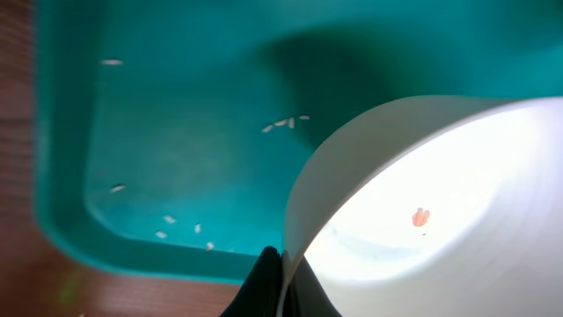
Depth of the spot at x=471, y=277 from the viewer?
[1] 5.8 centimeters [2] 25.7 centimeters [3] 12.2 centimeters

[3] 12.2 centimeters

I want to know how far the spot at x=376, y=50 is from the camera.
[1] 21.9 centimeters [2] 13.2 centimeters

[2] 13.2 centimeters

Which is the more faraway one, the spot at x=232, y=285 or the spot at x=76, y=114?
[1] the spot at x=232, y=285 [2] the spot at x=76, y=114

[1] the spot at x=232, y=285

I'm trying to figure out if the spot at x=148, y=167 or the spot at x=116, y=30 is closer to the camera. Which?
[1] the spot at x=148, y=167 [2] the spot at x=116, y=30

[2] the spot at x=116, y=30

